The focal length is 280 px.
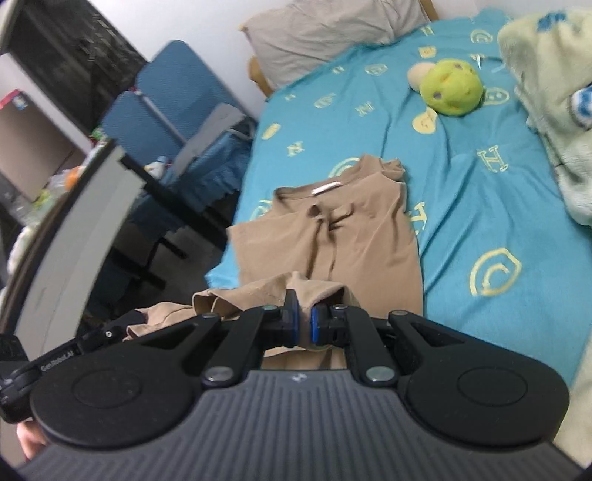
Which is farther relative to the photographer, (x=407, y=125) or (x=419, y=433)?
(x=407, y=125)

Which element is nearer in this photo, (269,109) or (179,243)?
(269,109)

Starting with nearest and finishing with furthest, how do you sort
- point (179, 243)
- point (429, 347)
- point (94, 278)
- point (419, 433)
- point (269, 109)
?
1. point (419, 433)
2. point (429, 347)
3. point (94, 278)
4. point (269, 109)
5. point (179, 243)

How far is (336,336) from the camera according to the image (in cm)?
9.4

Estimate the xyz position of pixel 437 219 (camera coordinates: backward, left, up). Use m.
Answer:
(-0.331, -0.181, 0.018)

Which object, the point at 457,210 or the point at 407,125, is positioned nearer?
the point at 457,210

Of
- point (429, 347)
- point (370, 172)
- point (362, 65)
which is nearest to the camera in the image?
point (429, 347)

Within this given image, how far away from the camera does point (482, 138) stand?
1.255 ft

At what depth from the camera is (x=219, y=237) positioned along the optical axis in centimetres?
113.4

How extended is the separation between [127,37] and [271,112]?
107.3 cm

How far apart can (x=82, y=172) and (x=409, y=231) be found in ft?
2.943

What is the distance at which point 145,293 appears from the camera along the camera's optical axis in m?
1.616

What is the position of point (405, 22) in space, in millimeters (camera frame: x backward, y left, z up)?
(-713, -373, 746)

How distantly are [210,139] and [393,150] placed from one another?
90.3 centimetres

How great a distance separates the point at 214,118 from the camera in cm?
128.4

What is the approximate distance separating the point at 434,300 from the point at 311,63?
0.965m

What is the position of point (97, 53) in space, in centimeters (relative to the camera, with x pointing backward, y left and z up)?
(-106.7, 125.8, 110.7)

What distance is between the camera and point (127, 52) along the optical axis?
1.081 m

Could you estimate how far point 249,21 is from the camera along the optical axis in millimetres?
884

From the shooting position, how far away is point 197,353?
2.72 inches

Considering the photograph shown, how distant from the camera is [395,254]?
330 millimetres

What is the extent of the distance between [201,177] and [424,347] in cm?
124.9

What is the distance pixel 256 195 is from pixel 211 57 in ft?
3.175
